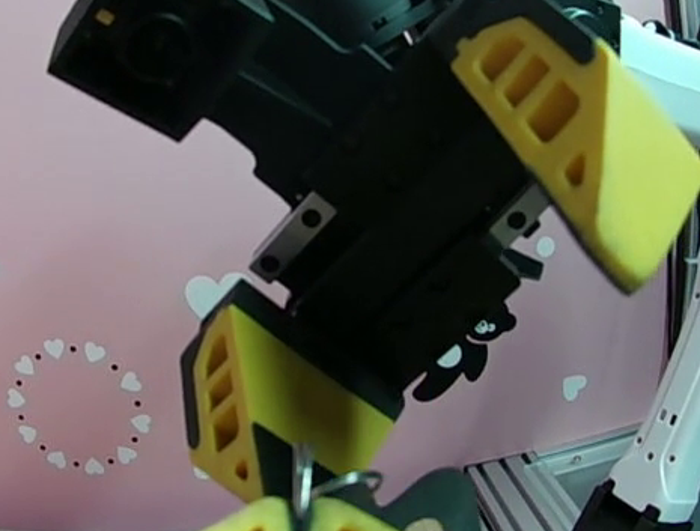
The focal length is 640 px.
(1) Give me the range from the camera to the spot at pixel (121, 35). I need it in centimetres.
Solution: 12.8
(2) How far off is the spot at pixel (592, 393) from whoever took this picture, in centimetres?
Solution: 75.1
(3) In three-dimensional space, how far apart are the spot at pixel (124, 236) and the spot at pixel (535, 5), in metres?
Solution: 0.558
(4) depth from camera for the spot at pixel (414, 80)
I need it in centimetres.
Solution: 15.5
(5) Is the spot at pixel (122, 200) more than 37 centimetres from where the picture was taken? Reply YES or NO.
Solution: YES
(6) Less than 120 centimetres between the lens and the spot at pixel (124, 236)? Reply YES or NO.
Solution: YES
